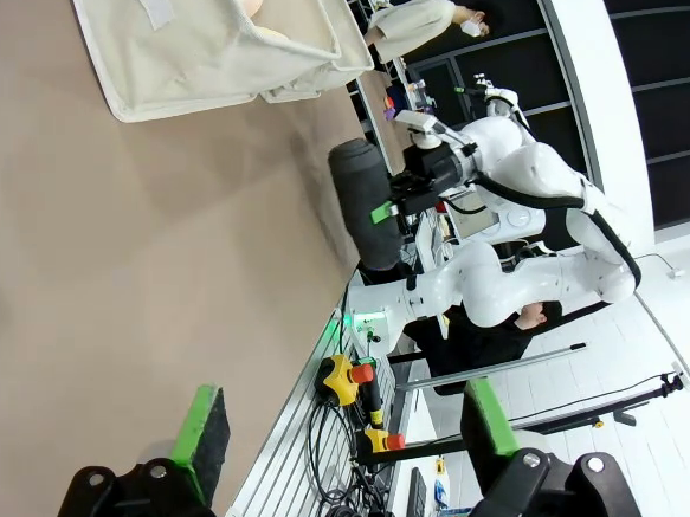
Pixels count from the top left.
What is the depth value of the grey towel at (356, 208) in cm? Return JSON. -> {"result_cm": 64.0}
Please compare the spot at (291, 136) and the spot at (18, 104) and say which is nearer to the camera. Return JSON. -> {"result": "spot at (18, 104)"}
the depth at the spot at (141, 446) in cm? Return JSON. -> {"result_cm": 24.7}
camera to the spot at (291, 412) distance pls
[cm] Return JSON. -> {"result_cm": 70.4}
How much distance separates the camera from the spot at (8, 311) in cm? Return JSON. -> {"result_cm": 18.5}
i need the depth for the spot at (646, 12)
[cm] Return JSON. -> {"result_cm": 307.7}
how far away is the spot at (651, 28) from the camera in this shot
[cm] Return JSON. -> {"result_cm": 312.3}
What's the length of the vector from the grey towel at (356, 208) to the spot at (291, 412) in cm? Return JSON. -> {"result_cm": 36.2}
